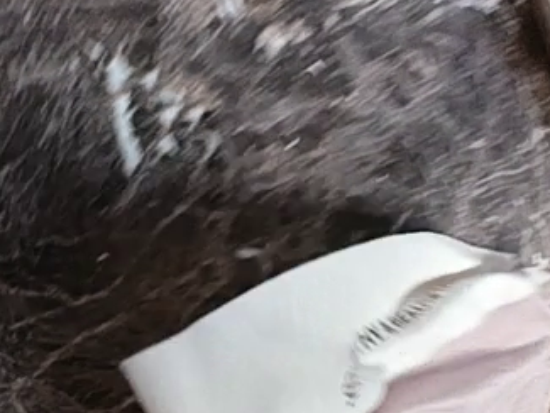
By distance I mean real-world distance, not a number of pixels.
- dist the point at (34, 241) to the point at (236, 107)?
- About 8.7 centimeters
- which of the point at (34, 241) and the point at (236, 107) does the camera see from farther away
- The point at (236, 107)
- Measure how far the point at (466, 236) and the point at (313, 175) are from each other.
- About 10.4 centimeters
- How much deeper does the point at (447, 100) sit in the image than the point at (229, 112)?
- About 7.6 centimeters
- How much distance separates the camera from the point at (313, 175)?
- About 22.9 centimeters
